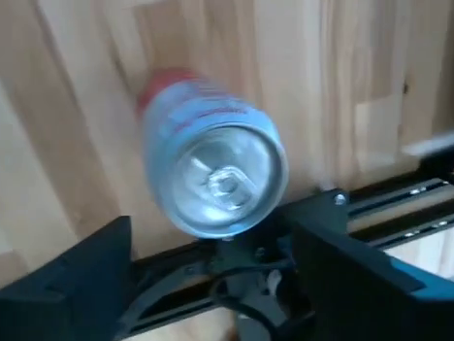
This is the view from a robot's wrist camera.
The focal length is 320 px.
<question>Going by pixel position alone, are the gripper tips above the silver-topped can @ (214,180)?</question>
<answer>No.</answer>
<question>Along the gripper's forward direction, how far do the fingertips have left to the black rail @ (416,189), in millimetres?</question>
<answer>I'd say 187 mm.</answer>
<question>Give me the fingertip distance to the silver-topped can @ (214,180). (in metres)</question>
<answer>0.03 m away.</answer>
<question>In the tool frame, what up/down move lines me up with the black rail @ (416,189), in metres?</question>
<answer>Move the gripper 0.07 m down.</answer>
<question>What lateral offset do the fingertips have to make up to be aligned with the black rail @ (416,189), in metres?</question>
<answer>From here, 0.21 m right.</answer>
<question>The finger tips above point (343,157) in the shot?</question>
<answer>No.</answer>
